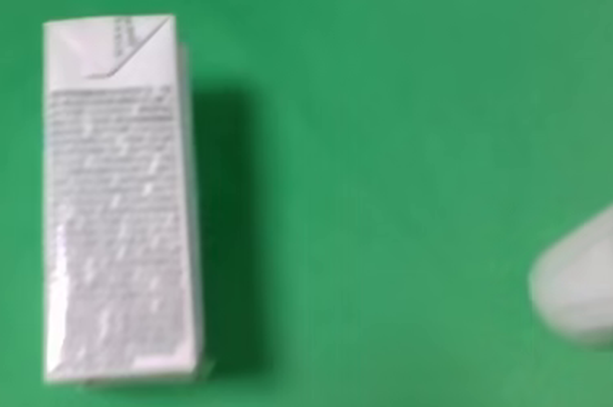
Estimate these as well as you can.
Query: Please, the length of the carton at pixel column 118, row 196? In m, please. Format: JSON
Result: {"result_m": 0.104}
Query: How far is the carton at pixel column 118, row 196 from me, looking through this camera? In m, please. Format: JSON
Result: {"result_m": 0.279}
Query: the carton at pixel column 118, row 196 broader than 0.021 m
Format: JSON
Result: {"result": true}
